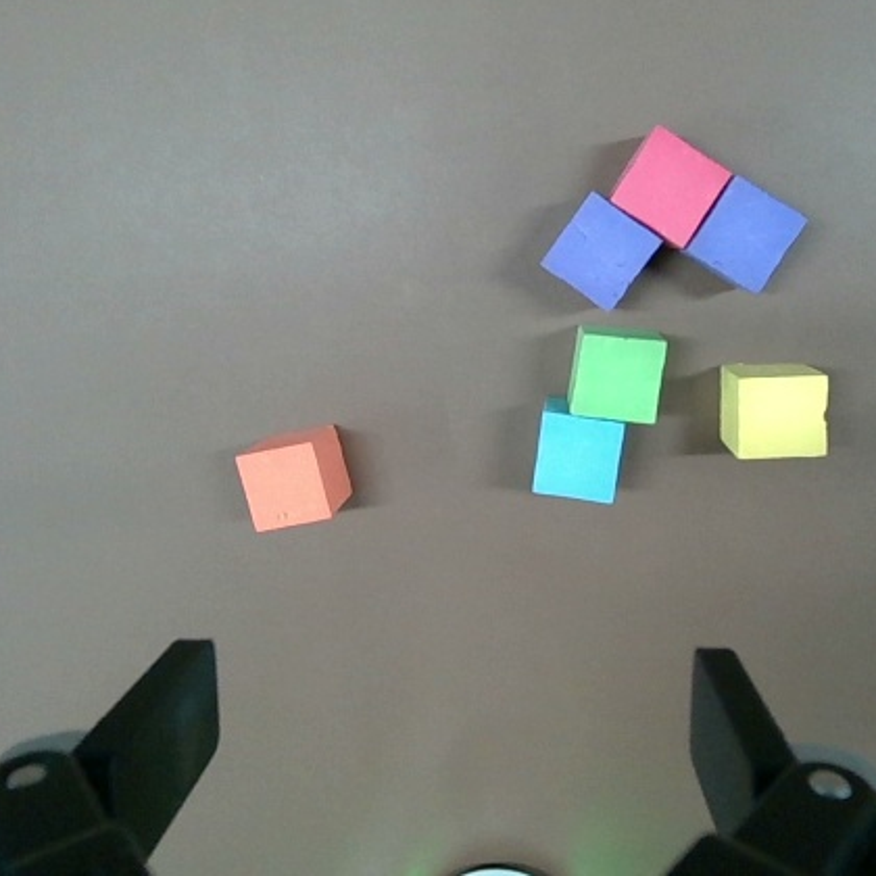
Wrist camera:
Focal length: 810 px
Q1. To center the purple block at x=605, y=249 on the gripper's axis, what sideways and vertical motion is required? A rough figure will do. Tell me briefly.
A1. Roughly 8cm right and 12cm up.

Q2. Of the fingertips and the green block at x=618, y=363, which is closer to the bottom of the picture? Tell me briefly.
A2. The fingertips are nearer the bottom of the picture than the green block at x=618, y=363.

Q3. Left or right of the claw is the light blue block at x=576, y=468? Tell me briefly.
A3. Hmm, right.

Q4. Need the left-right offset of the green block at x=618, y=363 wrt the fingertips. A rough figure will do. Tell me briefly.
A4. Best guess: 9cm right.

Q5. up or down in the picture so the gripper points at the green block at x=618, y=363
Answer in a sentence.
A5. Go up to aim at the green block at x=618, y=363.

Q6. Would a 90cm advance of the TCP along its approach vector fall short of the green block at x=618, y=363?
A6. No.

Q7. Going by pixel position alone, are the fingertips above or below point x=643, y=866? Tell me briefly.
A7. The fingertips appear above point x=643, y=866 in the 2D image.

